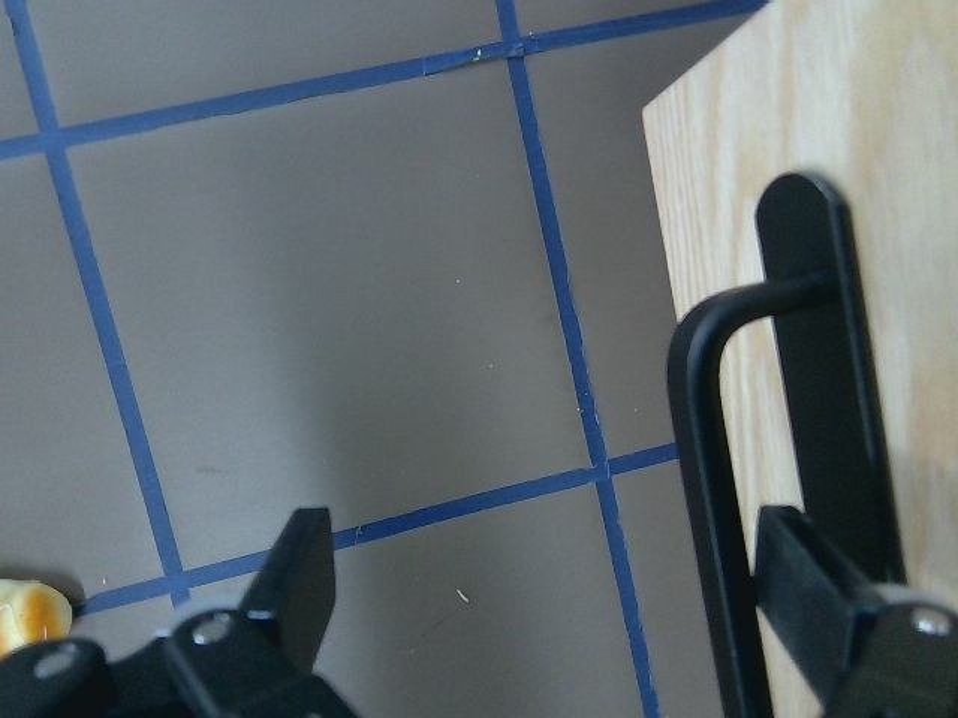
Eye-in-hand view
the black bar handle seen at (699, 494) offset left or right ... Right: 32 millimeters.
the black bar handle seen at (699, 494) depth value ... 144 millimeters.
